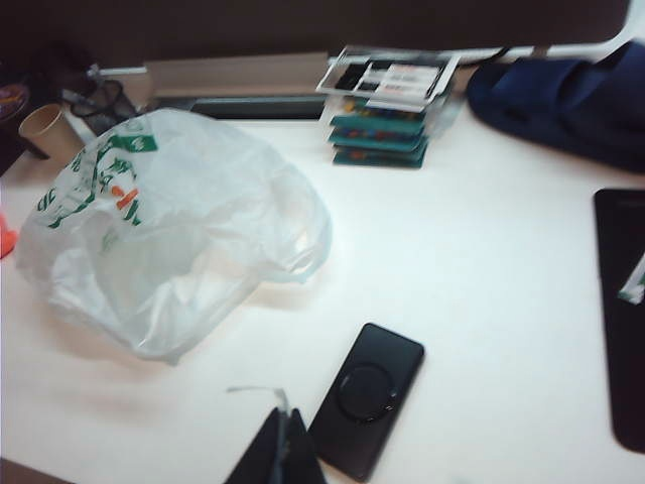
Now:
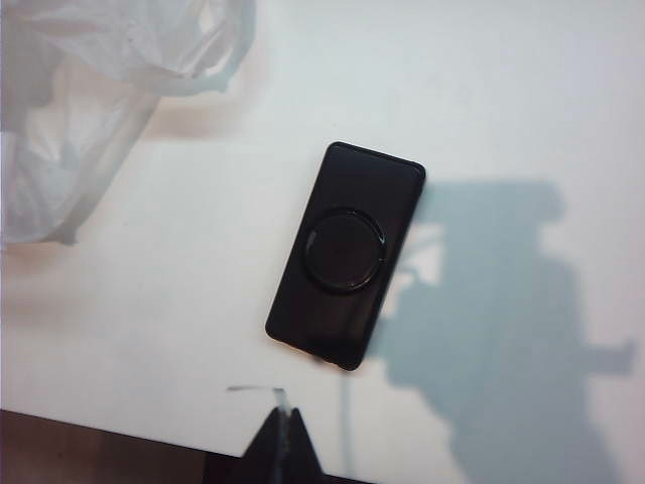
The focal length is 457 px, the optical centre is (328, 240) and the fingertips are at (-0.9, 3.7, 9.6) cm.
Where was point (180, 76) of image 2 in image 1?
[284, 269]
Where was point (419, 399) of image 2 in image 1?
out of view
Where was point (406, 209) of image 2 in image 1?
[410, 370]
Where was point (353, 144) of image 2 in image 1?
[380, 326]
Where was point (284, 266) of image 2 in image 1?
[324, 396]
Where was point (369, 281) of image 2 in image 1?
[379, 416]
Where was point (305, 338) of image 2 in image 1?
[332, 452]
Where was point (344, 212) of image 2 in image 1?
[369, 366]
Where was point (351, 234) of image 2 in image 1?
[372, 381]
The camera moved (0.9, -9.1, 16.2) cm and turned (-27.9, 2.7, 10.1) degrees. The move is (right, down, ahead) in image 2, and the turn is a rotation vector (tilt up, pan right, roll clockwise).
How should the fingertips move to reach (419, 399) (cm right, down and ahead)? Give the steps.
Match in image 1: out of view, so can't triangulate
Estimated depth ≈ 29.7 cm
Right of the camera = (x - centre x) · depth / focal length = (419 - 328) · 29.7 / 457 = 5.9 cm
Down from the camera = (y - centre y) · depth / focal length = (399 - 240) · 29.7 / 457 = 10.3 cm
Offset = (right, down, depth) - fingertips = (5.9, 10.3, 29.7) - (-0.9, 3.7, 9.6) = (6.8, 6.6, 20.1) cm
Between the fingers? no
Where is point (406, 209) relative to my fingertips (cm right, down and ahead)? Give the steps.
Match in image 1: (410, 370)
Lens distortion: small
Without the rotation = (410, 370) rotated by (27.9, -2.7, -10.1) degrees = (388, 129)
Disparity in y = 129 - 209 = -80 px
Pixels from centre = 129 - 240 = -111 px
Depth = (focal length · move down - pixels from centre · move ahead) / disparity = (457 · (-9.1) - (-111) · 16.2) / (-80) = (-4158.7 - (-1798.2)) / (-80) = -2360.5 / (-80) = 29.5 cm
Right of the camera = (x - centre x) · depth / focal length = (406 - 328) · 29.5 / 457 = 5.0 cm
Down from the camera = (y - centre y) · depth / focal length = (209 - 240) · 29.5 / 457 = -2.0 cm
Offset = (right, down, depth) - fingertips = (5.0, -2.0, 29.5) - (-0.9, 3.7, 9.6) = (5.9, -5.7, 19.9) cm
Between the fingers? no
